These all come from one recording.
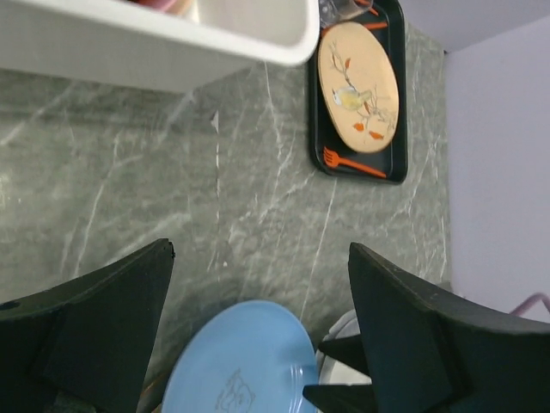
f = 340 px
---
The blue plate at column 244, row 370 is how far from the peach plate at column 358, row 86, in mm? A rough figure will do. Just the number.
446
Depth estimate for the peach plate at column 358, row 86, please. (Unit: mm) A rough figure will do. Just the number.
542
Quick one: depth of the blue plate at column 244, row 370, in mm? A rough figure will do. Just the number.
356
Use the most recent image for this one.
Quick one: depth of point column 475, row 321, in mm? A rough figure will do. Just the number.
66
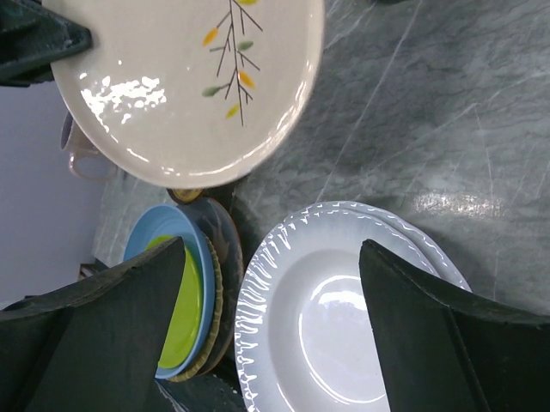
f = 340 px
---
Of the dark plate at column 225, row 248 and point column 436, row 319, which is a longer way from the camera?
dark plate at column 225, row 248
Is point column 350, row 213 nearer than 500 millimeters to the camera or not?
yes
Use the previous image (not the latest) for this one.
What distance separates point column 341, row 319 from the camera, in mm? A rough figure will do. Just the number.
441
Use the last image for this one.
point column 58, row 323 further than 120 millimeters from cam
no
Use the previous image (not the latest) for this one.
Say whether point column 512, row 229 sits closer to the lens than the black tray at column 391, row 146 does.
no
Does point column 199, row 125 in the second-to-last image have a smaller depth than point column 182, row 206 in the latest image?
yes
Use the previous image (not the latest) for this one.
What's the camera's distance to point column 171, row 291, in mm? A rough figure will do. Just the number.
342
